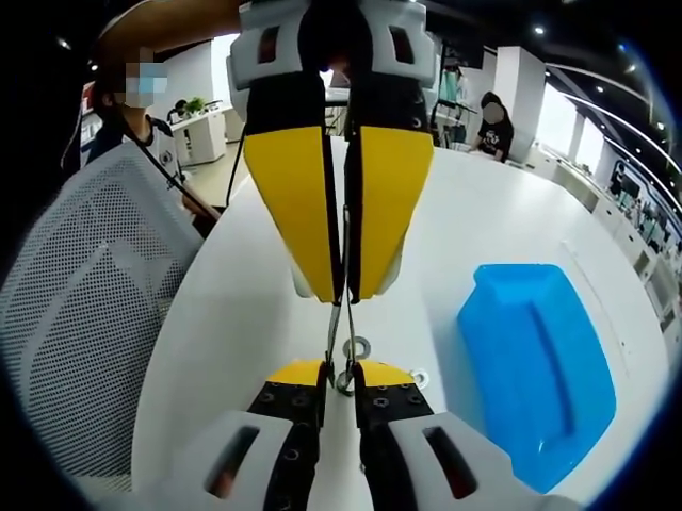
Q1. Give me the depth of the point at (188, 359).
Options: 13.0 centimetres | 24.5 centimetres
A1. 13.0 centimetres

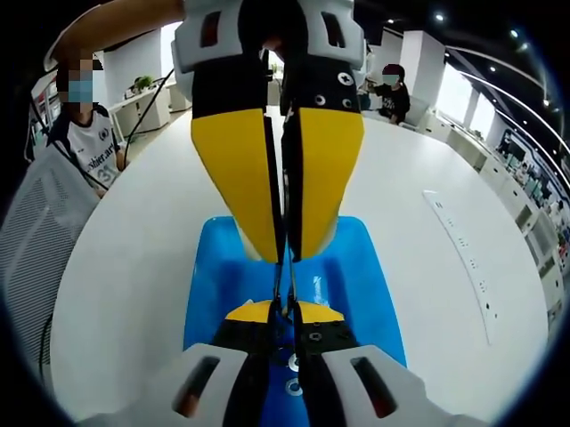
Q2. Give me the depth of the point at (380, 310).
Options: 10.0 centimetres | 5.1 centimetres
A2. 10.0 centimetres

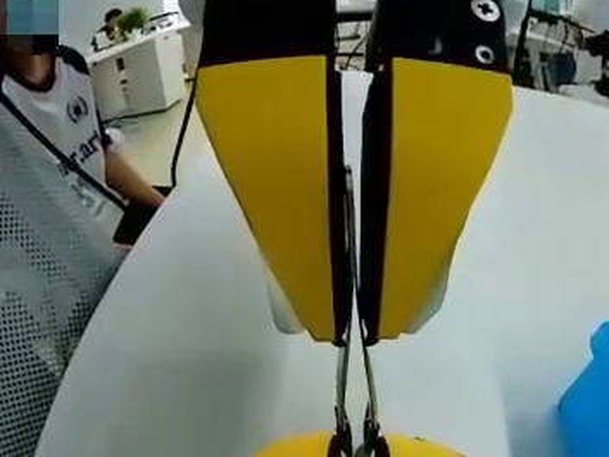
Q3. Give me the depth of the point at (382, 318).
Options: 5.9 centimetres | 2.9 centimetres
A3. 5.9 centimetres

